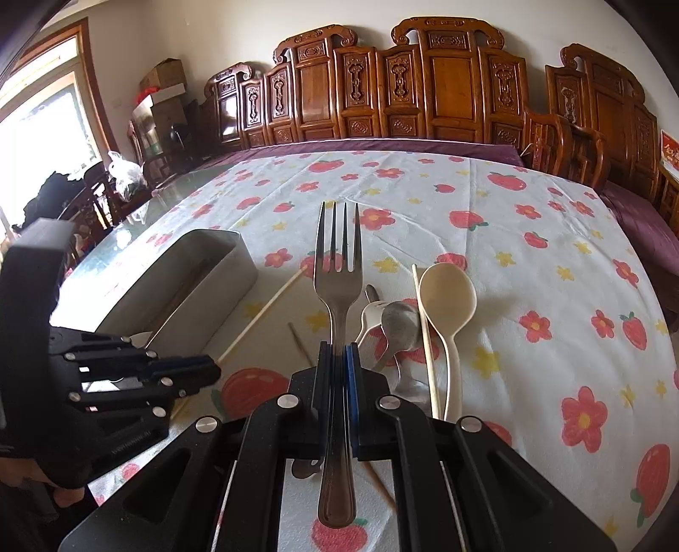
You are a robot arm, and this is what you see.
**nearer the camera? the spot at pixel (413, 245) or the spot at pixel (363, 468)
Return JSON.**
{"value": "spot at pixel (363, 468)"}

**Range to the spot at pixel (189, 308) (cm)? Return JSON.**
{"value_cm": 21}

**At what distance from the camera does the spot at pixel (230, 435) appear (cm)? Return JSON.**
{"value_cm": 7}

